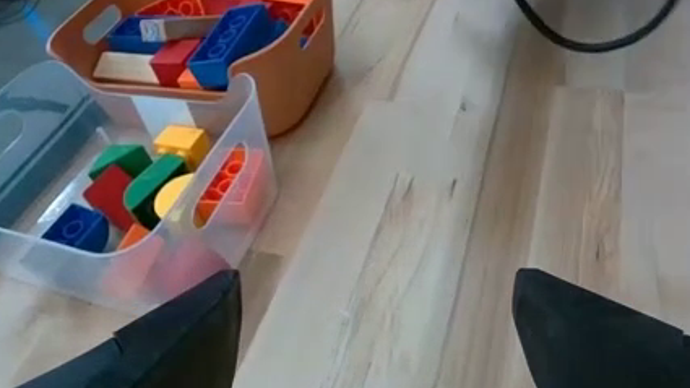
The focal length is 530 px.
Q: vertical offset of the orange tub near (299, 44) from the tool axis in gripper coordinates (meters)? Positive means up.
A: +0.035
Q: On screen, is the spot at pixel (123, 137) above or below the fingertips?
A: above
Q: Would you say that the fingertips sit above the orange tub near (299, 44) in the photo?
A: no
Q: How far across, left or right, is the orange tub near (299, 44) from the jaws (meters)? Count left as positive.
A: +0.031
